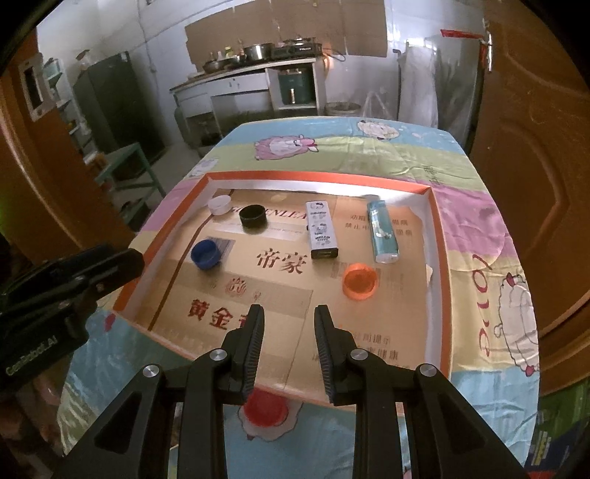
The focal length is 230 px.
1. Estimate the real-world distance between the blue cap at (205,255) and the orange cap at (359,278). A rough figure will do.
About 149 millimetres apart.
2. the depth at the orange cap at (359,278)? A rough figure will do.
Its depth is about 180 millimetres.
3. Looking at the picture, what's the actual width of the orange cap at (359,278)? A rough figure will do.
Around 29 millimetres, I'd say.
